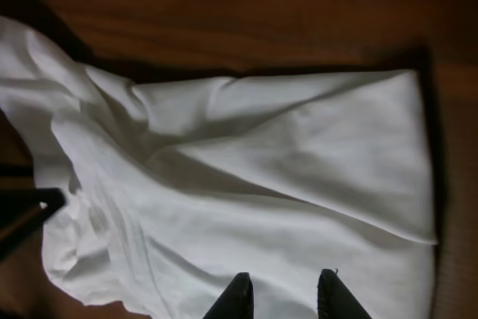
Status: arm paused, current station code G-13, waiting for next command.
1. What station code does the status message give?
The station code is G-13.
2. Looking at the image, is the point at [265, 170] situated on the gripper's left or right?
left
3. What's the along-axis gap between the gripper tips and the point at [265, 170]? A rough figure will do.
about 10 centimeters
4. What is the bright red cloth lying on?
The cloth is white rather than red, and it lies on a dark brown surface.
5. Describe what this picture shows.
A crumpled, partly folded piece of white fabric lies on a dark brown surface, with dark gripper parts showing at the edges of the view.
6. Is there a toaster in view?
No, there is no toaster in view.
